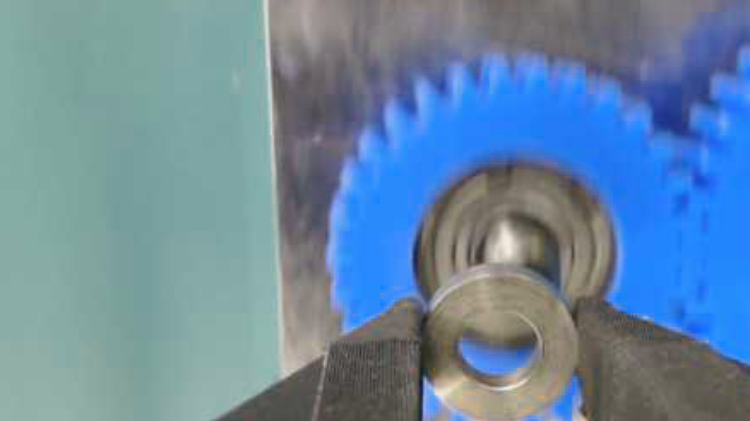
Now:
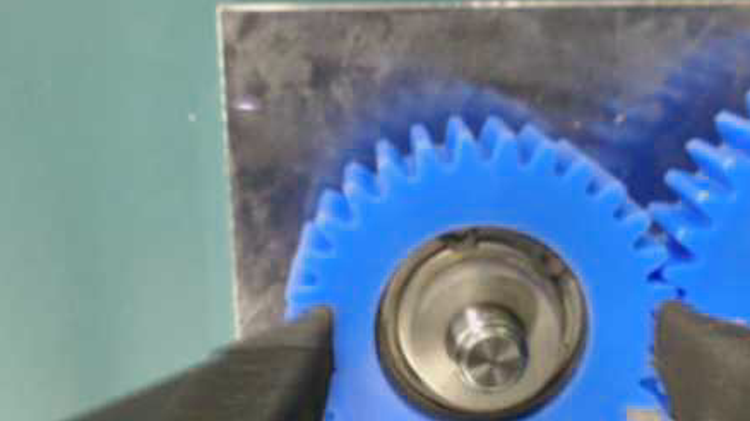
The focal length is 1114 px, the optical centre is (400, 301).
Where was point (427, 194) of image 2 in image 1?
[462, 126]
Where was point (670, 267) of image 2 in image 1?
[695, 196]
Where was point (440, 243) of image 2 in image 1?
[474, 171]
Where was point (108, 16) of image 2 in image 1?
out of view
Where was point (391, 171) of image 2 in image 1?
[429, 106]
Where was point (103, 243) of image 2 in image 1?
[151, 202]
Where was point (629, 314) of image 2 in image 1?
[654, 242]
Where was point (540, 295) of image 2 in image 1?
[569, 224]
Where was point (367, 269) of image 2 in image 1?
[405, 199]
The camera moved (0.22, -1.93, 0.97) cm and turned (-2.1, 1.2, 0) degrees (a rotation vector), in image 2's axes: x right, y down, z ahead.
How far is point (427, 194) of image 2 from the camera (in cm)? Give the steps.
Match in image 1: (462, 126)
Lens distortion: small
With the camera's turn undone = (462, 126) rotated by (2.1, -1.2, 0) degrees = (439, 84)
Parallax in y = 84 - 194 = -110 px
Pixels from centre = 84 - 301 = -217 px
Depth = (focal length * move down - pixels from centre * move ahead) / parallax = (1114 * (-1.93) - (-217) * 0.97) / (-110) = (-2150.02 - (-210.49)) / (-110) = -1939.53 / (-110) = 17.6 cm
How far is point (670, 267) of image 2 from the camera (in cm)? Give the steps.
Match in image 1: (695, 196)
Lens distortion: small
With the camera's turn undone = (695, 196) rotated by (2.1, -1.2, 0) degrees = (671, 155)
Parallax in y = 155 - 267 = -112 px
Pixels from centre = 155 - 301 = -146 px
Depth = (focal length * move down - pixels from centre * move ahead) / parallax = (1114 * (-1.93) - (-146) * 0.97) / (-112) = (-2150.02 - (-141.62)) / (-112) = -2008.4 / (-112) = 17.9 cm
